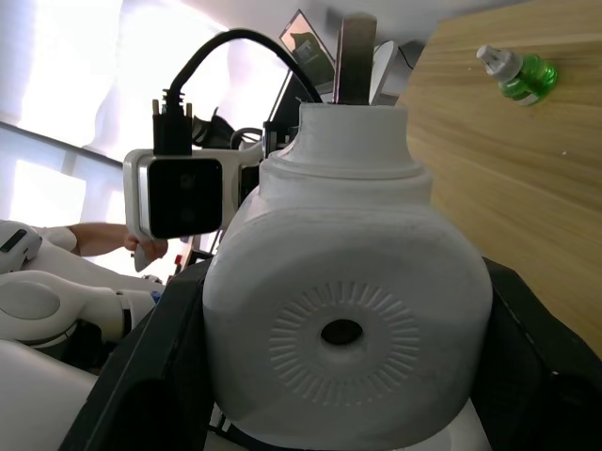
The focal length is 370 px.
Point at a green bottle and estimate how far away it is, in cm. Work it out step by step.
Location: (528, 77)
Edge pixels: (477, 52), (550, 91)
Size in the image = sqrt((550 - 477)^2 + (91 - 52)^2) = 83 px
True size: about 8.2 cm
Distance from the camera = focal length * true size / size in the image = 370 * 8.2 / 83 = 36.6 cm
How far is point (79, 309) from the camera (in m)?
0.30
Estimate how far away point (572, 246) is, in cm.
28.5
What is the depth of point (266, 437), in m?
0.08
